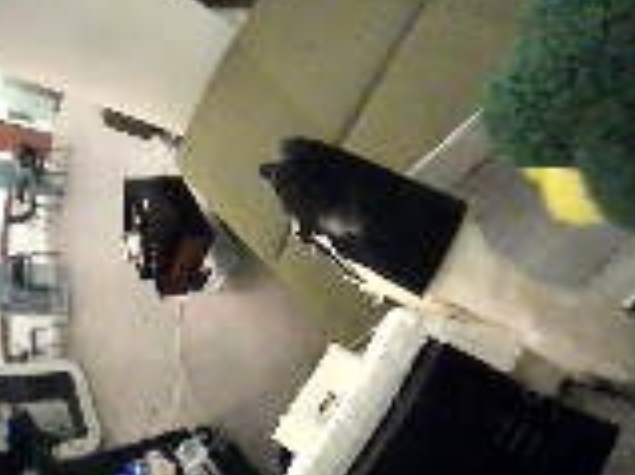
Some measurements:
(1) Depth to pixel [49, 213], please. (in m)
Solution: Roughly 4.035 m from the viewpoint.
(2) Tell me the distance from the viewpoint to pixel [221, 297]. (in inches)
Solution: Maybe 55.1 in.
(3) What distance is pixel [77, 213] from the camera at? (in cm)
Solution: The camera is 321.7 cm from pixel [77, 213].
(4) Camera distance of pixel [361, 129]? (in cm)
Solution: It's about 54.4 cm away.
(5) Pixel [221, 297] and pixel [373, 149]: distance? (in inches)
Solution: Straight line: 44.5 in.
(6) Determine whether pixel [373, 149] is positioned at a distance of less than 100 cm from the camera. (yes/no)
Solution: yes
